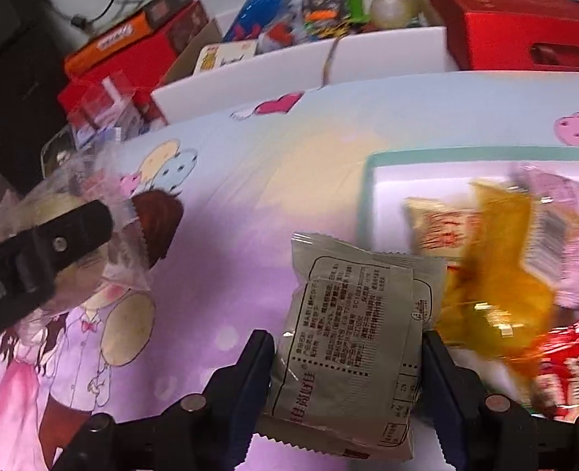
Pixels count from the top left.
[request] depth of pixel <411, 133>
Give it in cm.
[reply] Pixel <411, 133> sits about 28.4 centimetres away.
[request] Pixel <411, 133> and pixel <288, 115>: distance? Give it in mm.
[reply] Best guess: 134 millimetres.
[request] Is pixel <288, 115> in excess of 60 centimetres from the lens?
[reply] No
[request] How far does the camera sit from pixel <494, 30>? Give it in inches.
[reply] Estimated at 12.8 inches.
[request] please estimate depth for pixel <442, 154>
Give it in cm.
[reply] Estimated at 22.9 centimetres.
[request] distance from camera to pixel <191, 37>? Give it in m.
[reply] Close to 0.559 metres.
